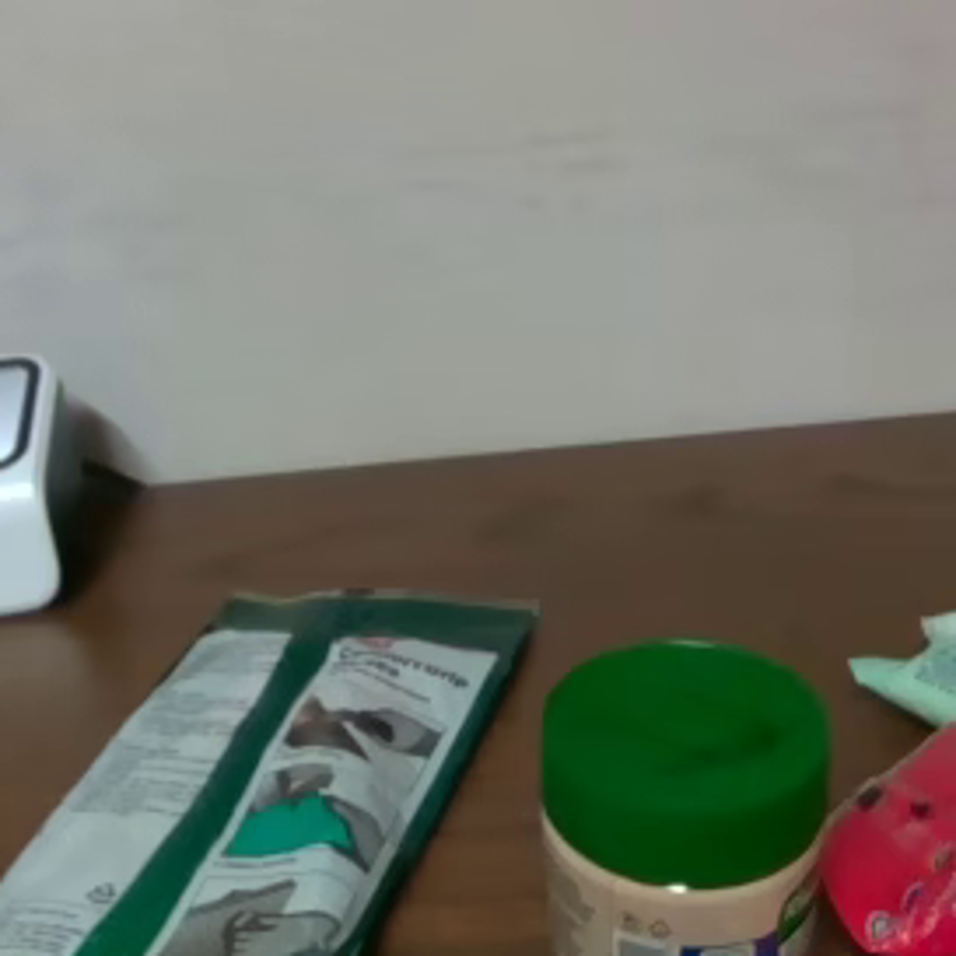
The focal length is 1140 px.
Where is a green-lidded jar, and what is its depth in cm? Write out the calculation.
Pixel: (688, 730)
Edges: (548, 847), (814, 847)
Span in pixels = 814 − 548 = 266 px
Actual span ≈ 5.9 cm
Distance = focal length × actual span / span in pixels = 1140 × 5.9 / 266 = 25.3 cm
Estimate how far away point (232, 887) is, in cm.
32.2
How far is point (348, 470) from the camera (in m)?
0.621
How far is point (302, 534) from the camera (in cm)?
56.3
